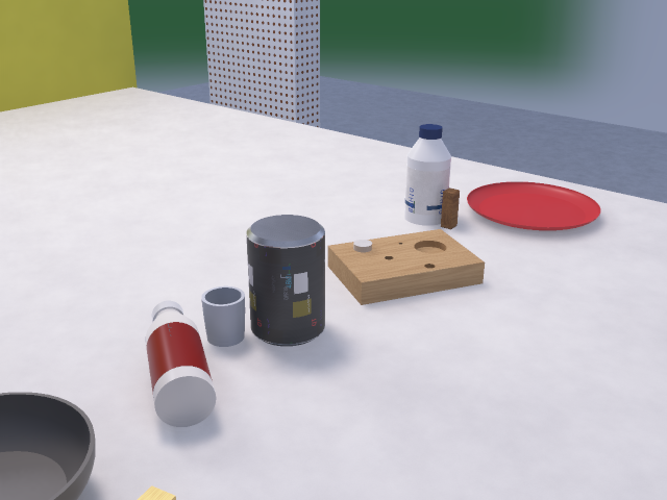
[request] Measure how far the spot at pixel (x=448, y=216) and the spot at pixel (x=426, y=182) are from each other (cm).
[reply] 5.3
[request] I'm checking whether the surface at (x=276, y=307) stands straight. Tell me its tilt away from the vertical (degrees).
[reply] 0
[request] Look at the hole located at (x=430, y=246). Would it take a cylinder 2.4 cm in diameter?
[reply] Yes
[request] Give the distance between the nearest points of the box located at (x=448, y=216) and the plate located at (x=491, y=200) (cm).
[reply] 3.3
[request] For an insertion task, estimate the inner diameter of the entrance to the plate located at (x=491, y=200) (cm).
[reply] 18.0
